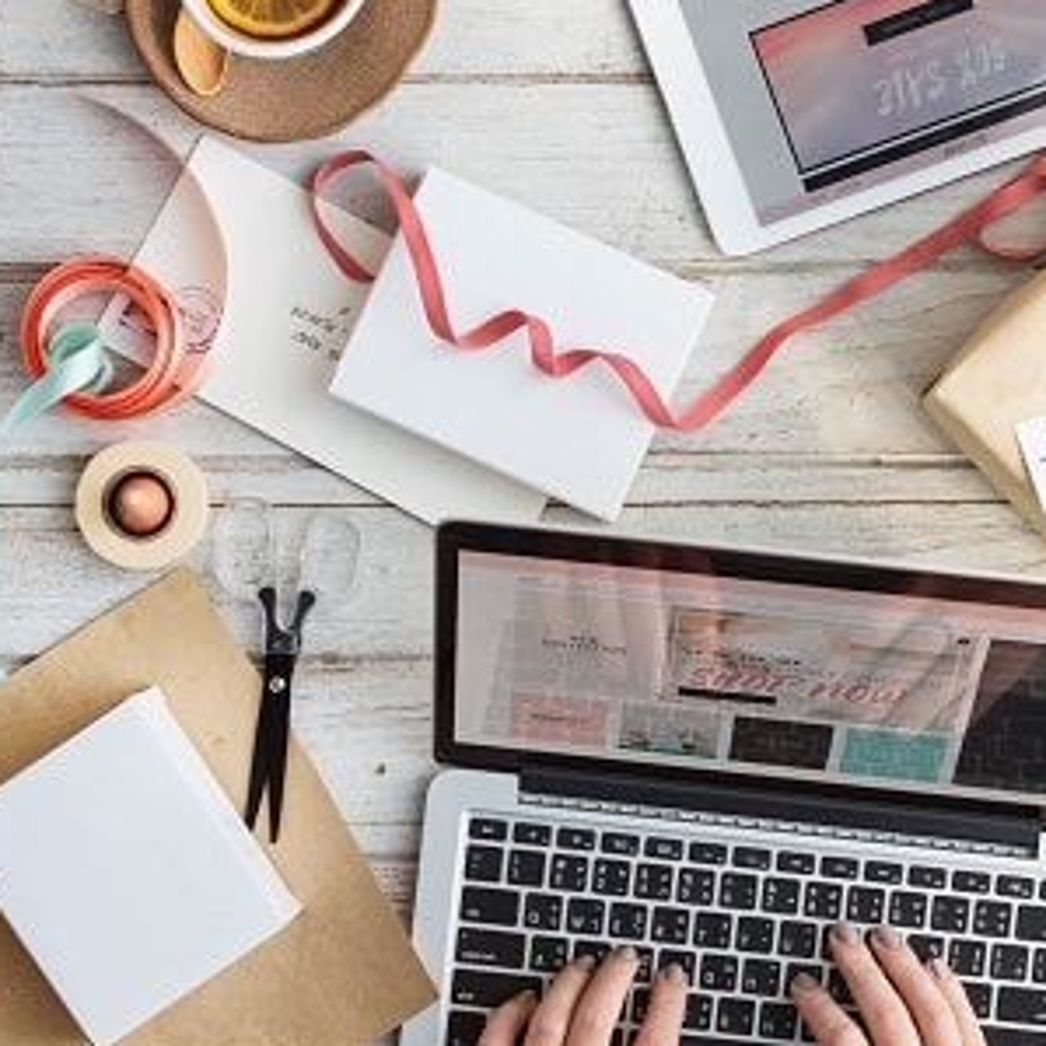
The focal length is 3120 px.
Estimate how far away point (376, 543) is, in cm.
141.1
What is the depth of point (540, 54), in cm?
140.3
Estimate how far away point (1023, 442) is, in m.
1.375
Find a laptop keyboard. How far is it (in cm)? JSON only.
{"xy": [753, 935], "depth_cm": 139.1}
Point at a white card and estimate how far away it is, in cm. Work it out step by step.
Location: (299, 334)
Edges: (180, 180), (446, 516)
Apparent size = √((446 - 180)² + (516 - 180)²) = 429 px
Real size ≈ 19.3 cm
Depth = focal length × real size / apparent size = 3120 × 19.3 / 429 = 140.4 cm
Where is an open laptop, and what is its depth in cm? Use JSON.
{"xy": [774, 841], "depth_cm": 138.5}
